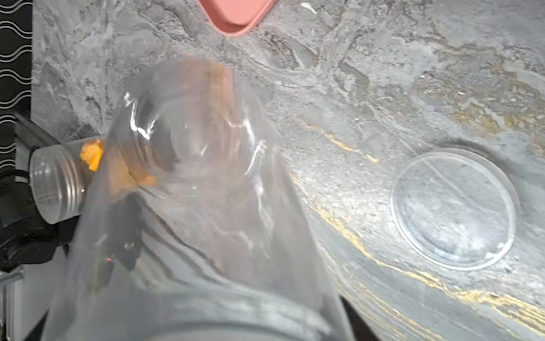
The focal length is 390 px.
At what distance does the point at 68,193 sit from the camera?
0.330 metres

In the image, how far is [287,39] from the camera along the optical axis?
0.307 m

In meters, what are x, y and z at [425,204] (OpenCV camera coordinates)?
(0.093, 0.017, 0.276)

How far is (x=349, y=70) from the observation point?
28.3 cm

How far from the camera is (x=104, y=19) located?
0.450 m

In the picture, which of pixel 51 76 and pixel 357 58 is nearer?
pixel 357 58

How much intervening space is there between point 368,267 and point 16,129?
66.7cm

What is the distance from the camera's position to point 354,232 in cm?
31.0

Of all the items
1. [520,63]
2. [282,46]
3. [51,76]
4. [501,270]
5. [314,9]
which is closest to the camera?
[520,63]

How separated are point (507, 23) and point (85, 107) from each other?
48.0cm

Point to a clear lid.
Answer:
(452, 206)

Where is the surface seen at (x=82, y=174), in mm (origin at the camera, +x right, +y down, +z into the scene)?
(-176, 4, 343)

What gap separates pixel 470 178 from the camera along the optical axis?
258 mm

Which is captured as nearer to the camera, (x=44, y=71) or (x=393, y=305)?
(x=393, y=305)

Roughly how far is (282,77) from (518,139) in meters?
0.155

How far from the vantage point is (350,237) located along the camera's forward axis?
0.312 metres

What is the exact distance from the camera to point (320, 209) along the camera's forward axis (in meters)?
0.322

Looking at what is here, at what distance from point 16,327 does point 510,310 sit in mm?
908
